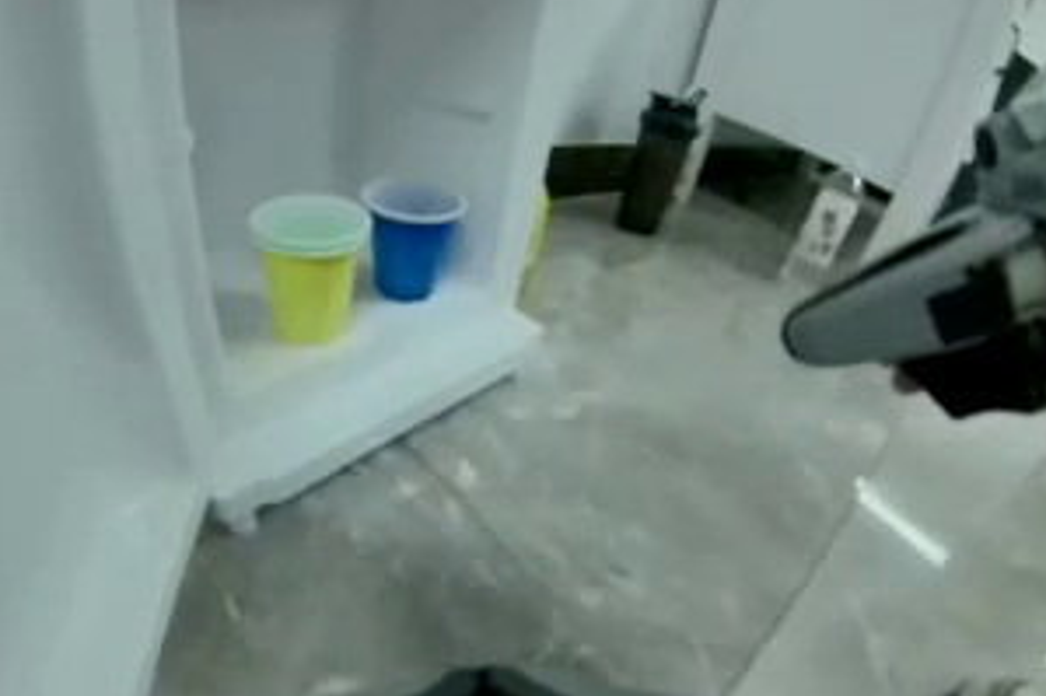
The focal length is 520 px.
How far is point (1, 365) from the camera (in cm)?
15.3
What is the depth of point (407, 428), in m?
0.401
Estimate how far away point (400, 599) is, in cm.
31.8
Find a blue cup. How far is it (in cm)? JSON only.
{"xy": [414, 243], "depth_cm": 36.7}
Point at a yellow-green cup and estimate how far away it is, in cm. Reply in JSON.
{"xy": [309, 274], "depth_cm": 31.0}
